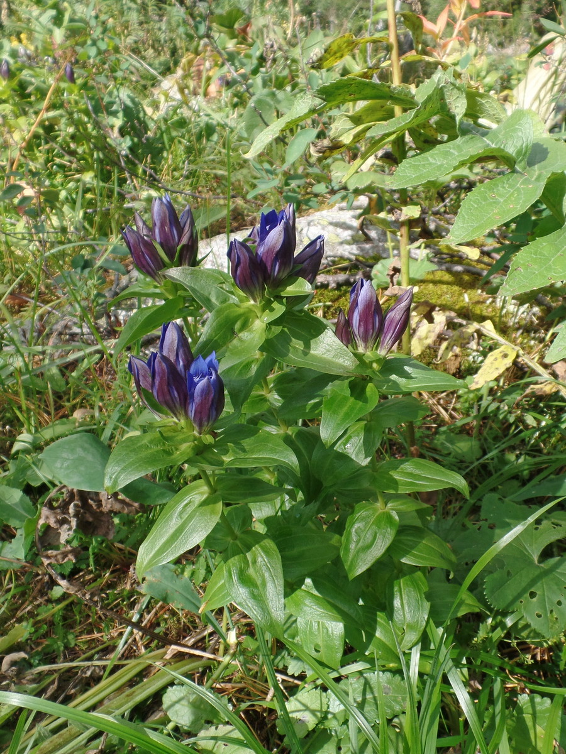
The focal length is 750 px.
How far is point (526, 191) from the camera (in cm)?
51.2
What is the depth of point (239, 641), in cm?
68.9
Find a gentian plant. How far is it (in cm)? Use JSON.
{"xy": [287, 449], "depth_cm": 53.2}
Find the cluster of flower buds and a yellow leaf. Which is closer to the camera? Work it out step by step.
Cluster of flower buds: at (180, 380), depth ≈ 52.8 cm
Yellow leaf: at (493, 366), depth ≈ 84.7 cm
Comparison: 52.8 < 84.7
Closer to the camera: cluster of flower buds
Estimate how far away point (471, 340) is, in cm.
95.7
